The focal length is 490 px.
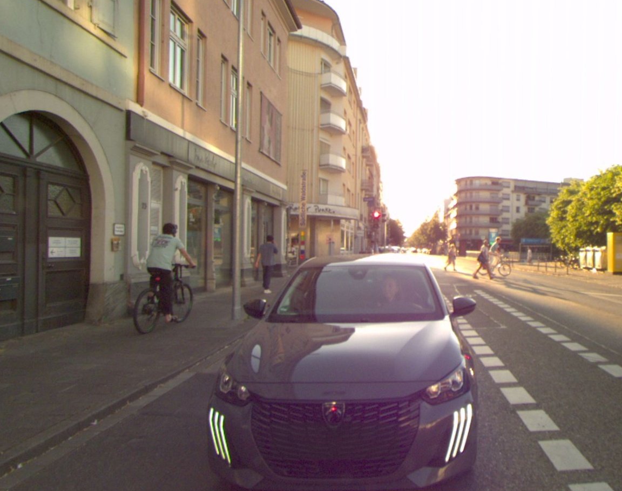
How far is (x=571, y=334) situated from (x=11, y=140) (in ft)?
30.2

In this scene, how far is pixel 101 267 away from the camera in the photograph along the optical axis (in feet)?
30.7

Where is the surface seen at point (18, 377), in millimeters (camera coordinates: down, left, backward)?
(1518, 3212, -6427)

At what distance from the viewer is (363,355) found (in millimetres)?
3290

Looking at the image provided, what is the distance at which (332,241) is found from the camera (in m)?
34.1

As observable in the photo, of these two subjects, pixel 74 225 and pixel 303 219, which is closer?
pixel 74 225

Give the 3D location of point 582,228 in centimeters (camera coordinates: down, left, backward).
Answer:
(-122, -1923, -3147)

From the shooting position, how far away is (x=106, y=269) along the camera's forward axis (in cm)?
948

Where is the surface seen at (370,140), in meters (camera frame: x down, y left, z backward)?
(-14.84, -9.10, -68.96)

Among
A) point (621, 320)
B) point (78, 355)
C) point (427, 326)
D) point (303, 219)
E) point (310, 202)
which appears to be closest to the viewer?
point (427, 326)

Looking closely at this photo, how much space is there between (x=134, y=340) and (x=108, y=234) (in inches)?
89.2

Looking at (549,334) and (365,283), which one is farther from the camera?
(549,334)

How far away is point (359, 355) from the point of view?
3.32 metres

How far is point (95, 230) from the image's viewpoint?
9351 millimetres

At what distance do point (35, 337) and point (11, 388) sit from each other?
2.44 metres

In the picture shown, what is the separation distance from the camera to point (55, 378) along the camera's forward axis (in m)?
6.35

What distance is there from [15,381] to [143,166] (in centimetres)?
510

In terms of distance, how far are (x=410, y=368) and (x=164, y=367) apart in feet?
14.7

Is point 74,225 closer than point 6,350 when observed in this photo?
No

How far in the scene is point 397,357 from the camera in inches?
127

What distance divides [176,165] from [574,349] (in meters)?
8.95

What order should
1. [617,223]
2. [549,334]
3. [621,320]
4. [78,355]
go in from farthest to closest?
[617,223] → [621,320] → [549,334] → [78,355]

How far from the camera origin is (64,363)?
23.5ft
